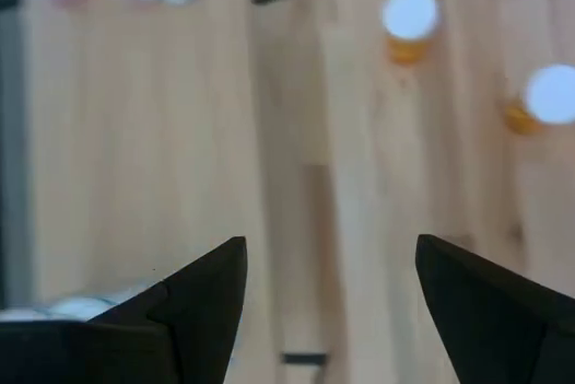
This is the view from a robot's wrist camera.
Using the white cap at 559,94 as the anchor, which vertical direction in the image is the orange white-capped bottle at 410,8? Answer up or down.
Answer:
up
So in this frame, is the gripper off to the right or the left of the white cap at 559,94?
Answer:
left
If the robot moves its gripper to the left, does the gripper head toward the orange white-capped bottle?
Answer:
No.
